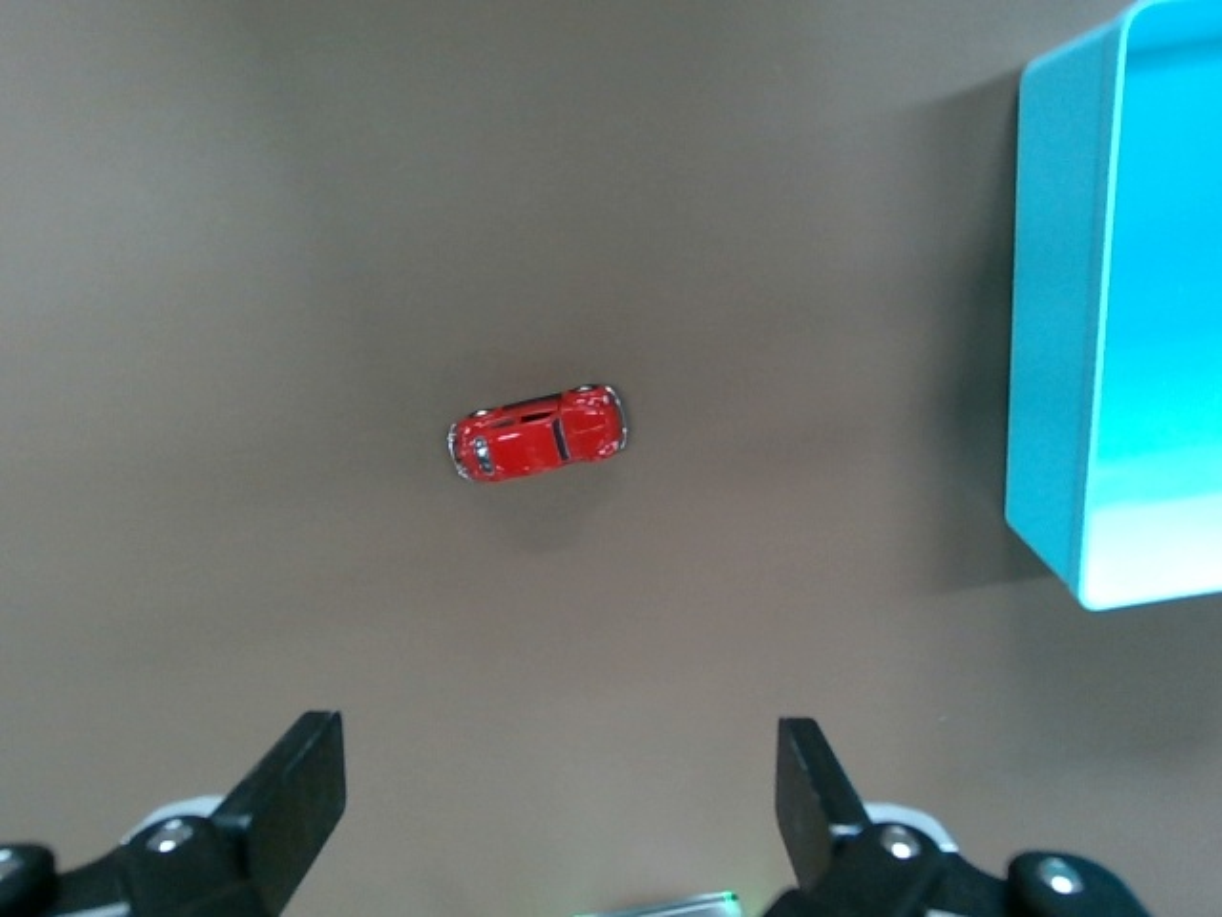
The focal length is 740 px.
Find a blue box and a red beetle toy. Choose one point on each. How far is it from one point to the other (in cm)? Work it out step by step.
Blue box: pixel (1062, 323), depth ≈ 41.0 cm
Red beetle toy: pixel (537, 434), depth ≈ 44.8 cm
Offset across the image ≈ 30.4 cm
Depth offset = 44.8 - 41.0 = 3.8 cm
Total distance = √(offset across the image² + depth offset²) = √(30.4² + 3.8²) = 30.6 cm
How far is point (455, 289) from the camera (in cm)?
45.0
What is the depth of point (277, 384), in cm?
46.4
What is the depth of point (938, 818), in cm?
61.5
